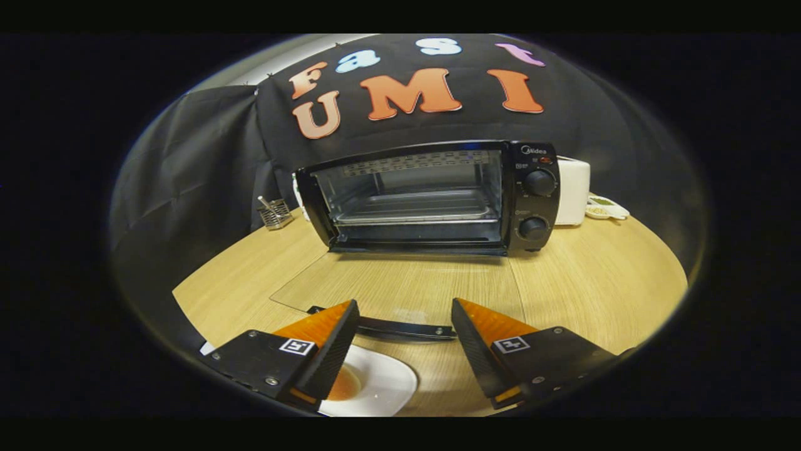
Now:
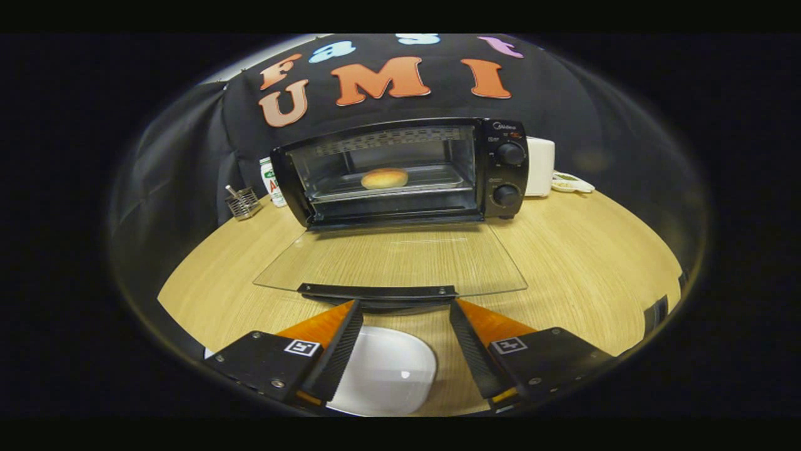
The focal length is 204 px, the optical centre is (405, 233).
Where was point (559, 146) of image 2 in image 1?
[595, 166]
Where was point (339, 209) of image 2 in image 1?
[362, 232]
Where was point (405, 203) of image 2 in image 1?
[429, 232]
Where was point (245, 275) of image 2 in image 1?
[265, 286]
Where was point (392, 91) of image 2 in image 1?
[423, 106]
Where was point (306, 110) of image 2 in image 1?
[340, 123]
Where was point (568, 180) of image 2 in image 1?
[603, 205]
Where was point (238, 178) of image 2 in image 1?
[274, 187]
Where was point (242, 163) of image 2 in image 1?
[278, 172]
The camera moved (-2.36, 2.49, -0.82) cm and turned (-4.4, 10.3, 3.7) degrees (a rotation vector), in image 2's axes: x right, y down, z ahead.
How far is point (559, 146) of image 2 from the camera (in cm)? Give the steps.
In image 1: (595, 166)
Lens distortion: too large to triangulate
Estimated depth: about 61.8 cm
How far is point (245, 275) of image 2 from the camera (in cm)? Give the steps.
In image 1: (265, 286)
Lens distortion: too large to triangulate
Estimated depth: about 27.3 cm
